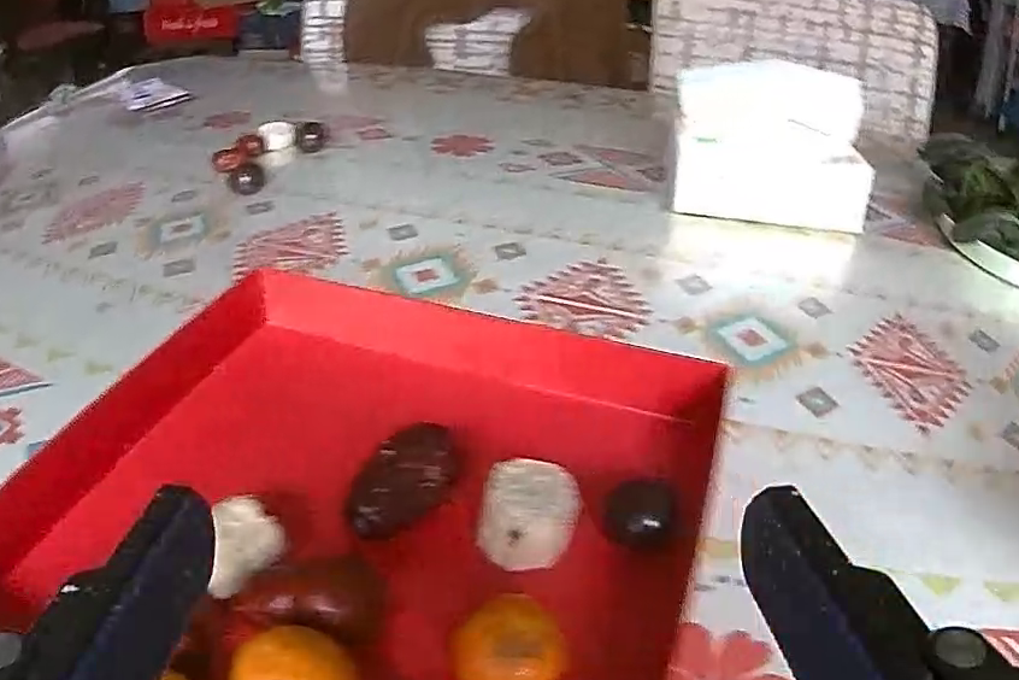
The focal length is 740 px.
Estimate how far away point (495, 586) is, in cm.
23.7
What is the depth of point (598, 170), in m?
0.557
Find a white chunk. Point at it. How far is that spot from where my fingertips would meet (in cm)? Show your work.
Where the fingertips would meet: pixel (478, 481), depth ≈ 13.1 cm
White chunk: pixel (531, 500), depth ≈ 24.1 cm
Forward = object depth − fingertip depth = 24.1 − 13.1 = 11.0 cm
Right of the fingertips ≈ 1.8 cm
Down from the fingertips ≈ 3.6 cm
Total distance = √(forward² + right² + down²) = √(11.0² + 1.8² + 3.6²) = 11.7 cm
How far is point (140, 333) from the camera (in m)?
0.368
